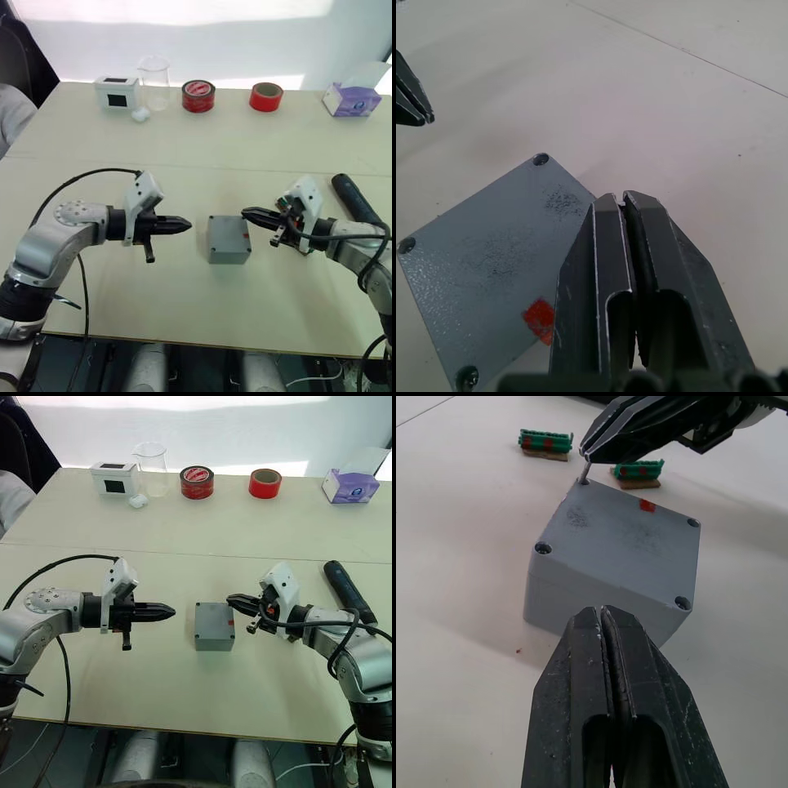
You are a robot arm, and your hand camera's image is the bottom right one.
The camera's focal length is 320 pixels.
- the lid @ (628,539) - width: 69 millimeters
